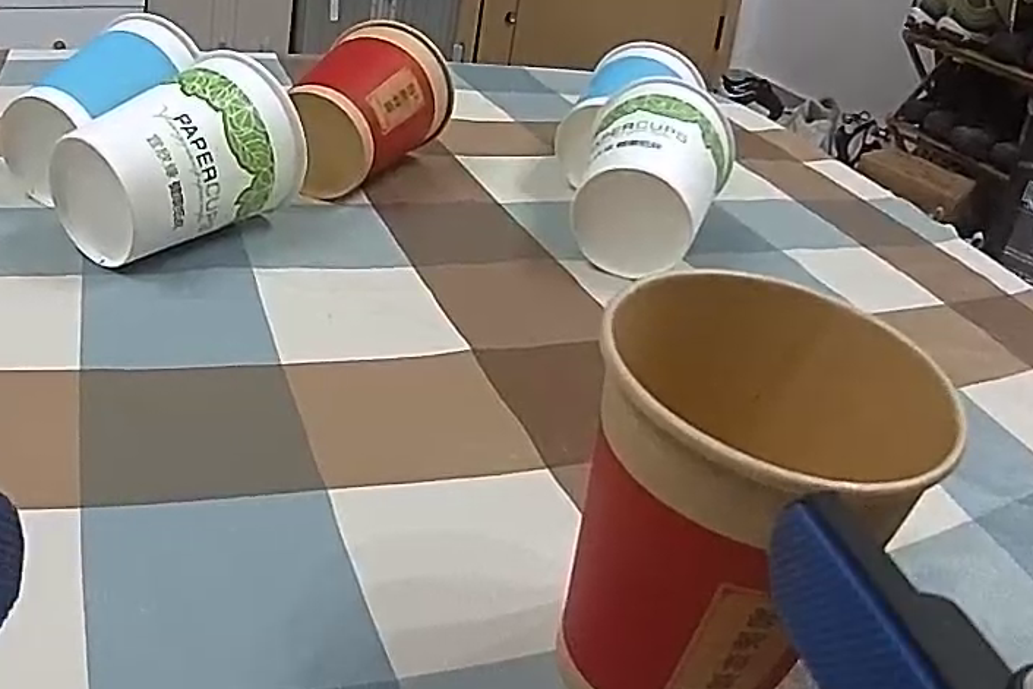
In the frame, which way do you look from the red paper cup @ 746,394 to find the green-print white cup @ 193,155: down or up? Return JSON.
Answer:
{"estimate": "up"}
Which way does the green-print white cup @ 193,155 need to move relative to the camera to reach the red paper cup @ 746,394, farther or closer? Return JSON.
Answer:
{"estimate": "closer"}
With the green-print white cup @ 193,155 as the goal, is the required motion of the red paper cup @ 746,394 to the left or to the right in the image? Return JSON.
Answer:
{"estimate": "left"}
